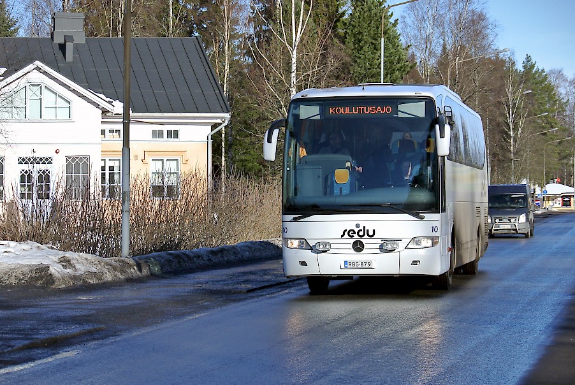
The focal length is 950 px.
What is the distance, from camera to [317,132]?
50.4ft

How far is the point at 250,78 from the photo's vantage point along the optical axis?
5679 cm

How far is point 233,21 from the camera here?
61498mm

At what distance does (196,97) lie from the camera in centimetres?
4379

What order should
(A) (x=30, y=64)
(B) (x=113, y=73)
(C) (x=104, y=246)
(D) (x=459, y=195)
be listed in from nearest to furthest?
(D) (x=459, y=195) < (C) (x=104, y=246) < (A) (x=30, y=64) < (B) (x=113, y=73)

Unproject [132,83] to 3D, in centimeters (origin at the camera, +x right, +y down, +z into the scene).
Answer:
(-720, -504, 4372)

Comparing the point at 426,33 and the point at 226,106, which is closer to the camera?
the point at 226,106

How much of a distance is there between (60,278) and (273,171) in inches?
1484

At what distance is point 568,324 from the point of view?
39.5 ft

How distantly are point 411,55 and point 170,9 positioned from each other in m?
24.9

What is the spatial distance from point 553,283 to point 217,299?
670 cm

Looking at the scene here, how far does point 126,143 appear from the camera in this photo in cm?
1937

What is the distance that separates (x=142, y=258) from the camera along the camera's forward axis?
19.3m

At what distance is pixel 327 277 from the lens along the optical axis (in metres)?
15.5

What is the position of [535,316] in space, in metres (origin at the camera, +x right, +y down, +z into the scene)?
(3.30, 1.65, 12.74)

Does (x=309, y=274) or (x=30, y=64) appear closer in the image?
(x=309, y=274)

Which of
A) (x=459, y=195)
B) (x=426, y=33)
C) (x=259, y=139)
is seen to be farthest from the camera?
(x=426, y=33)

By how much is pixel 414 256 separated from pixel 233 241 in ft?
41.2

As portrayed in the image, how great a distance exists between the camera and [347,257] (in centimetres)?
1468

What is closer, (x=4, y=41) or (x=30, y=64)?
(x=30, y=64)

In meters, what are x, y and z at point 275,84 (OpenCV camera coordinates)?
(-0.64, -5.85, 51.22)

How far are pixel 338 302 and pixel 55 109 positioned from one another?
26.3 meters

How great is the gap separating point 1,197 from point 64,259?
16.2 ft
